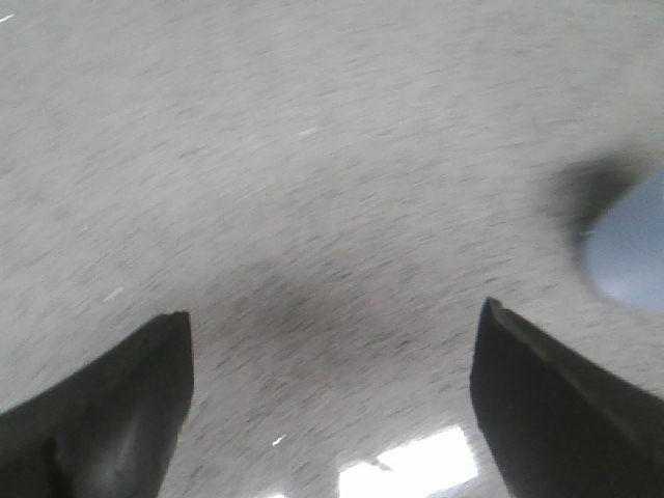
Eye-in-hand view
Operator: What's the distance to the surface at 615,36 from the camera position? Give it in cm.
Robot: 35.3 centimeters.
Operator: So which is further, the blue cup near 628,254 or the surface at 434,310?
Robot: The surface at 434,310.
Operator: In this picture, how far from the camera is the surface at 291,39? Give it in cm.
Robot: 34.5 centimeters.
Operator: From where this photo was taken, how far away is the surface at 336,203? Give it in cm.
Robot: 31.4 centimeters.
